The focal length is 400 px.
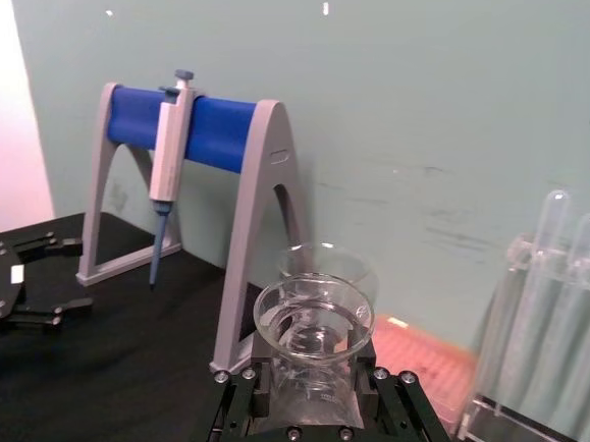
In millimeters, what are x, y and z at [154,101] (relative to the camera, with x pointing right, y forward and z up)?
(-164, 464, 140)

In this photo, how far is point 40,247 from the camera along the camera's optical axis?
379mm

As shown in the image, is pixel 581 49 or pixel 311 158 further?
pixel 311 158

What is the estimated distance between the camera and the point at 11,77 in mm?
876

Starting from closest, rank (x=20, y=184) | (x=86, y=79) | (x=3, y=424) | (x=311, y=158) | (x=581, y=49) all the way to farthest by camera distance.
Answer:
(x=581, y=49)
(x=3, y=424)
(x=311, y=158)
(x=86, y=79)
(x=20, y=184)

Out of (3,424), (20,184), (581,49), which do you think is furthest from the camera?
(20,184)

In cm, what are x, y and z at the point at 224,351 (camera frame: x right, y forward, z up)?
(-7.1, 40.7, -13.3)

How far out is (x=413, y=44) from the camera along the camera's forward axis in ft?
1.17

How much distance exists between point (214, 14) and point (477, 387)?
0.52 m

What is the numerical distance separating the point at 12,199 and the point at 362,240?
2.971 feet

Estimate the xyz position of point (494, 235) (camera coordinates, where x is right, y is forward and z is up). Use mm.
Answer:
(179, 358, -13)

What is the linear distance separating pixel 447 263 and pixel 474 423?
0.15 meters

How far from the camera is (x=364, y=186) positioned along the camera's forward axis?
0.43 m

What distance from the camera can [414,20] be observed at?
1.144 feet

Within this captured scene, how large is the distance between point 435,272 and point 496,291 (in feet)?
0.19

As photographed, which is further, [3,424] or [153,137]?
[153,137]

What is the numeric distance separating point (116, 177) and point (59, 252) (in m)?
0.41

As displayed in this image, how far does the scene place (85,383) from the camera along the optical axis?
394 millimetres

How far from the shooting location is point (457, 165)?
0.36m

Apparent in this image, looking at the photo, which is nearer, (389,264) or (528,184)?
(528,184)

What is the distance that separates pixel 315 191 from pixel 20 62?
32.31 inches

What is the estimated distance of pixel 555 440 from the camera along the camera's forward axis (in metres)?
0.36

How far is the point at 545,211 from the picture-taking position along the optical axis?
325 mm
